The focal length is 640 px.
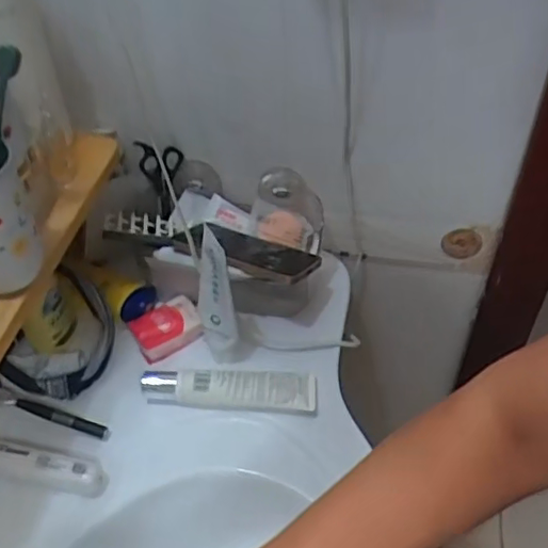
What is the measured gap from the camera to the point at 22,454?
60.0cm

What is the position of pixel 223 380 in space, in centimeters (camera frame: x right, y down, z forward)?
(-5.3, 11.1, 66.3)

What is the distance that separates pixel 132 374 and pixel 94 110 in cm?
30.7

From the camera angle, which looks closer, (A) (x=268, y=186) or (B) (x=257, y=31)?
(B) (x=257, y=31)

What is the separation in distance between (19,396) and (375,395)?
51.7cm

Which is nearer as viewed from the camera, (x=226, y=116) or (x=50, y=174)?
(x=50, y=174)

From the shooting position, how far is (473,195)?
111.5cm

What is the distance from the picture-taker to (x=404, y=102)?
32.99 inches

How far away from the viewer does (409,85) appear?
0.802 m

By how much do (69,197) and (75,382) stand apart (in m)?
0.195

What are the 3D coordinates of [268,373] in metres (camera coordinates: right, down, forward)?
(-0.006, 0.104, 0.666)

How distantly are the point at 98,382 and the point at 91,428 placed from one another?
0.056 metres

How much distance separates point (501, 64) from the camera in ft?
2.675

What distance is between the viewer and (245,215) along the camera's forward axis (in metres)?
0.781

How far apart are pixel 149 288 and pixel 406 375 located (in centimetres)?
40.3

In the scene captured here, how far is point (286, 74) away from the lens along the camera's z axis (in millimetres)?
776

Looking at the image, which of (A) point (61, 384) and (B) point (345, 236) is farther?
(B) point (345, 236)

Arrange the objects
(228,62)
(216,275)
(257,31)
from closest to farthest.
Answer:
(216,275) → (257,31) → (228,62)

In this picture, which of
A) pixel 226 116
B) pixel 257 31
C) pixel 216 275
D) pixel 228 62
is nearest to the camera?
pixel 216 275

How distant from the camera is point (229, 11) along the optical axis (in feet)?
2.225

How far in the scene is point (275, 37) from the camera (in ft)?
2.303

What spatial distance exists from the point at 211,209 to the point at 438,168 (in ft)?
1.332

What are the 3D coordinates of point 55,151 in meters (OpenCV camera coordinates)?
(-0.222, -0.124, 0.658)
